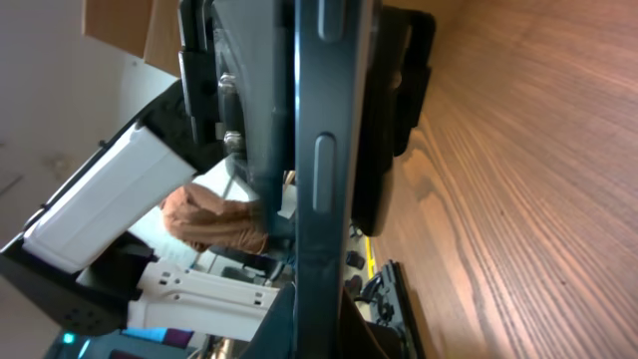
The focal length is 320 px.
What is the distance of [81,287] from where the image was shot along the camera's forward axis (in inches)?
11.66

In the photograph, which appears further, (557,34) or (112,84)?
(112,84)

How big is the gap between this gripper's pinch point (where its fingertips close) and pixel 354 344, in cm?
3.6

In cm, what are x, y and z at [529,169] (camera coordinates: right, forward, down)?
(25.4, 38.1, -1.1)

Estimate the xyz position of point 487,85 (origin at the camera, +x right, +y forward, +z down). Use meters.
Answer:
(0.273, 0.509, -0.148)

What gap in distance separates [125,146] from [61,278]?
15.7cm

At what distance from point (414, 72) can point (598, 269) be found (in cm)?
27.8

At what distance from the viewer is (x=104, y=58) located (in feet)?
8.51

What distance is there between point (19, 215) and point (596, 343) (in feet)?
13.34

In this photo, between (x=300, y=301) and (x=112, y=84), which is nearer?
(x=300, y=301)

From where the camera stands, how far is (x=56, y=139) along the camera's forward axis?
2.79m

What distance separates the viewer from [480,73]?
536 mm

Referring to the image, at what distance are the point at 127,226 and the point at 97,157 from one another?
0.213 feet

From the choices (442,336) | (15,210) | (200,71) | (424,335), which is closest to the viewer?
(200,71)

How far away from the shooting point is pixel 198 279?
35.9 centimetres

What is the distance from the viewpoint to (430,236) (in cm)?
50.4

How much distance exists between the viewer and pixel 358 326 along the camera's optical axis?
67 mm

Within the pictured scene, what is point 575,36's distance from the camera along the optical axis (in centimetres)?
39.2

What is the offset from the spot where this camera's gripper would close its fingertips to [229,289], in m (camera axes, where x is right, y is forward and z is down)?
(-0.097, 0.269, 0.091)

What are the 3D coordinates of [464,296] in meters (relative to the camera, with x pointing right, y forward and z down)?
(0.185, 0.402, 0.148)

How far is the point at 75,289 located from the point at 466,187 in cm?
48.0

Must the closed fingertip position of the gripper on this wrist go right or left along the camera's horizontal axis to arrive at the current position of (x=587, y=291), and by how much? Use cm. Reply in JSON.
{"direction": "right", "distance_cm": 23.9}

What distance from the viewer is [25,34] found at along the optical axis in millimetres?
2459

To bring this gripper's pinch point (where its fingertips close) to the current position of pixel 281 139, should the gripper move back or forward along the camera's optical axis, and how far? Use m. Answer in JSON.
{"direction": "back", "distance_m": 0.024}

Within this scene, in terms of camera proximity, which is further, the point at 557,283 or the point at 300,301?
the point at 557,283

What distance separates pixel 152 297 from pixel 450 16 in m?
0.76

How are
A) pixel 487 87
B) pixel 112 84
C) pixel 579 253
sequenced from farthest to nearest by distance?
pixel 112 84
pixel 487 87
pixel 579 253
